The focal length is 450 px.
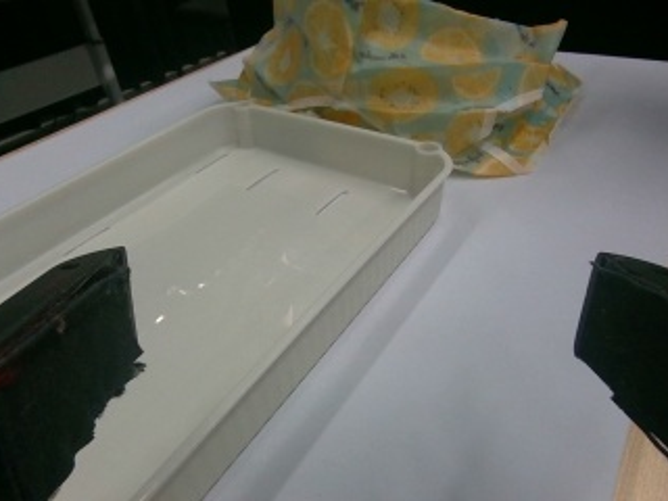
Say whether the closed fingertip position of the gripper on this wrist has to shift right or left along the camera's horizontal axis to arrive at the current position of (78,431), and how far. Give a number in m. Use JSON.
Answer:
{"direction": "left", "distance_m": 0.044}

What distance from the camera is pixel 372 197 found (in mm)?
313

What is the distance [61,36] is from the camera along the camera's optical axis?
1568 mm

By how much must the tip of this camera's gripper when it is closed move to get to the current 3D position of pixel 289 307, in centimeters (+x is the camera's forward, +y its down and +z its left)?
(12.9, 2.3, 2.9)

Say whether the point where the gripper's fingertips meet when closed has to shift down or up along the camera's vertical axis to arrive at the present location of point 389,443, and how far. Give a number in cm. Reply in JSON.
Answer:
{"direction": "down", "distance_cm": 7.1}

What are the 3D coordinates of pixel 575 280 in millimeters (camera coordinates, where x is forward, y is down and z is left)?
(249, 16, -129)

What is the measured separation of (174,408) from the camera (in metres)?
0.199

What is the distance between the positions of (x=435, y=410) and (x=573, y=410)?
0.185 ft

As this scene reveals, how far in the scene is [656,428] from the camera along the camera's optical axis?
79 millimetres

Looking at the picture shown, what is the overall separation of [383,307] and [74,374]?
185 mm

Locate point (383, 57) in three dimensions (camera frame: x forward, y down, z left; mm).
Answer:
(310, -131, -33)

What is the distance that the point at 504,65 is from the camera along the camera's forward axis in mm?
311

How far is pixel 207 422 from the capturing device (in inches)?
6.07

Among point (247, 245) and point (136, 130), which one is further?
point (136, 130)

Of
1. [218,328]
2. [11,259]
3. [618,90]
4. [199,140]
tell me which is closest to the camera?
[218,328]

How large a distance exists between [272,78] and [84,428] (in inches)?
12.87

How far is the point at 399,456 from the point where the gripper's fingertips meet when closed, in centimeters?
10.2

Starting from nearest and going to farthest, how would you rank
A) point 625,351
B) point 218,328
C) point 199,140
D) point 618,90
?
point 625,351 → point 218,328 → point 199,140 → point 618,90

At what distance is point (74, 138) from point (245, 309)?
1.006ft

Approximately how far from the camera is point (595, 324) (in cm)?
8.8

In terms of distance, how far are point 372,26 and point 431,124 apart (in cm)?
7.7

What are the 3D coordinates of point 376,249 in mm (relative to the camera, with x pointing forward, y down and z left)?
(222, -1, -20)

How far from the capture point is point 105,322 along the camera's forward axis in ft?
0.243

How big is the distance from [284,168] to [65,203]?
0.154 meters

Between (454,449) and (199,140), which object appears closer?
(454,449)

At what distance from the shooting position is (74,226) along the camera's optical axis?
0.291m

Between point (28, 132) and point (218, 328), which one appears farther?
point (28, 132)
